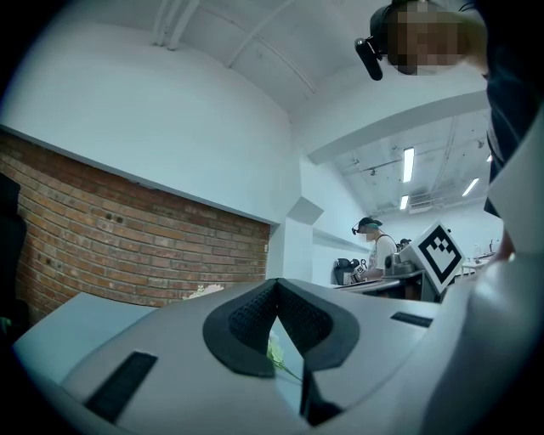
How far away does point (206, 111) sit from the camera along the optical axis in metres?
0.764

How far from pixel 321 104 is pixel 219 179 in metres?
1.563

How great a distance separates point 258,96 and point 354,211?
3.145 meters

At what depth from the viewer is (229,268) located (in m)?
0.845

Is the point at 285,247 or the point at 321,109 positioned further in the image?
the point at 321,109

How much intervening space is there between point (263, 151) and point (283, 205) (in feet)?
1.739

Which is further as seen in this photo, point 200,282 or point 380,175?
point 380,175

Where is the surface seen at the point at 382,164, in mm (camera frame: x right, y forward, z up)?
(2437, 2262, 1139)

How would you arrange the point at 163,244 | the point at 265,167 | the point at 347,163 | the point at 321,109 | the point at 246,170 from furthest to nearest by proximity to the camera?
the point at 347,163 → the point at 321,109 → the point at 265,167 → the point at 246,170 → the point at 163,244

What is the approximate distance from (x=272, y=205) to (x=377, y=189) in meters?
3.769

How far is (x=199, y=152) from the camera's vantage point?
2.298 feet

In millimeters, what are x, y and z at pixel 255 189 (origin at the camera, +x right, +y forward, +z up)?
(-143, 967, 200)

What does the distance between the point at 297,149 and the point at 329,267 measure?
5.745 ft

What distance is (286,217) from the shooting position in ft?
3.493

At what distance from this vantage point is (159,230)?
59.1 centimetres

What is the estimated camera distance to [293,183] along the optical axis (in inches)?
43.12

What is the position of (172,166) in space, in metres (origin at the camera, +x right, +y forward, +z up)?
(-0.566, 0.578, 0.273)

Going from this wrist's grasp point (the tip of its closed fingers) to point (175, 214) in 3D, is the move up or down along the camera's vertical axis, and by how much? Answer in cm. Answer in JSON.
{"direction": "up", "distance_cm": 5.7}

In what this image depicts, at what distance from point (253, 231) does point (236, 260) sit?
0.896 feet

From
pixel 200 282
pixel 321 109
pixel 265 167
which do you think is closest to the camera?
pixel 200 282

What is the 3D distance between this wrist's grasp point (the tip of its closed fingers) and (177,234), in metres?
0.808

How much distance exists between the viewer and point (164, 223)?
618 millimetres

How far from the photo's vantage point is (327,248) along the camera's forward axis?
1932 millimetres

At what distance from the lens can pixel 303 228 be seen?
1.205 m

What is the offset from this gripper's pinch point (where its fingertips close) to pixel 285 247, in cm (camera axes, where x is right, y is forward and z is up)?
(7.9, 88.2, -20.4)

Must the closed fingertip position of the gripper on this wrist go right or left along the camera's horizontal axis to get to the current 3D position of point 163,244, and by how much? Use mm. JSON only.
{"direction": "left", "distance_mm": 641}

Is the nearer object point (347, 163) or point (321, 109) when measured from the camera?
point (321, 109)
